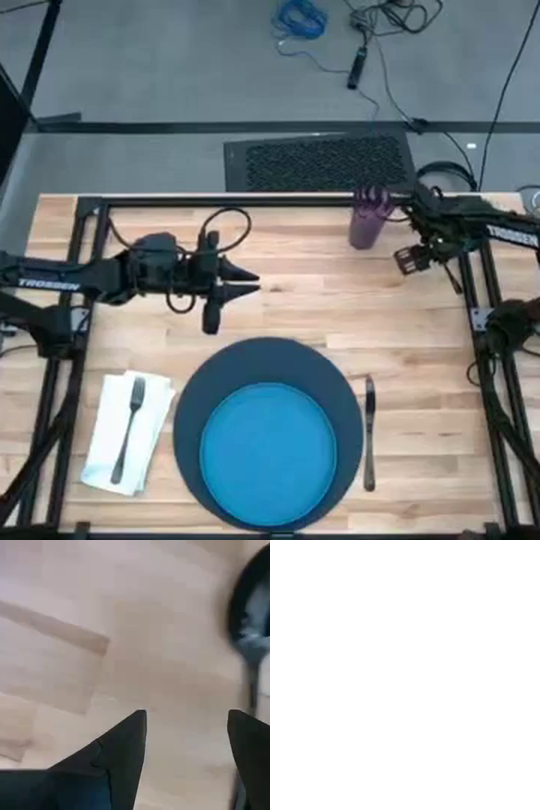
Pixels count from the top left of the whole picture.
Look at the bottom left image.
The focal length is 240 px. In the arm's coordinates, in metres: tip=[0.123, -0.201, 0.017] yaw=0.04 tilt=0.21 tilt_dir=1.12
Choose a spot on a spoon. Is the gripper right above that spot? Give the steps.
Spoon: pixel (263, 592)
Where the gripper would land: (177, 701)
Error right in the picture ≈ 0.040 m
Error up in the picture ≈ 0.056 m
Picture right, in the arm's axes = (cos(yaw), sin(yaw)) = (cos(0.04), sin(0.04)) = (0.999, 0.040)
Picture up, in the arm's axes = (-sin(yaw), cos(yaw)) = (-0.040, 0.999)
Move = error right × picture right + error up × picture up = 0.040 × (0.999, 0.040) + 0.056 × (-0.040, 0.999) = (0.038, 0.058) m
Target = tip + move = (0.123, -0.201) + (0.038, 0.058) = (0.161, -0.143) m
Length of the move = √(0.038² + 0.058²) = 0.069 m
Lined up (within 0.02 m)? 0.069 ≥ 0.02, so no
